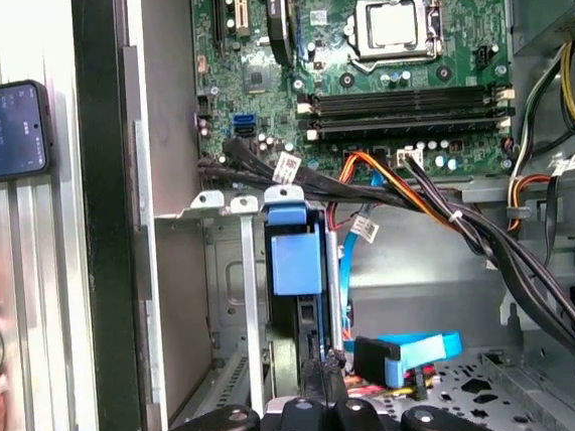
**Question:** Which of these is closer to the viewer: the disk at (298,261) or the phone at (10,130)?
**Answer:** the disk

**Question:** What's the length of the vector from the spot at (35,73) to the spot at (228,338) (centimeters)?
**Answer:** approximately 28.2 cm

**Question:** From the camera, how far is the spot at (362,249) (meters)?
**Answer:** approximately 0.330 m

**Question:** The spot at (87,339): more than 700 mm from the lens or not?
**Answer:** no

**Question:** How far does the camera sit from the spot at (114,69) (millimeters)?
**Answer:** approximately 165 mm

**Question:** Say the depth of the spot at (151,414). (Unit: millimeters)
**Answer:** approximately 169 mm

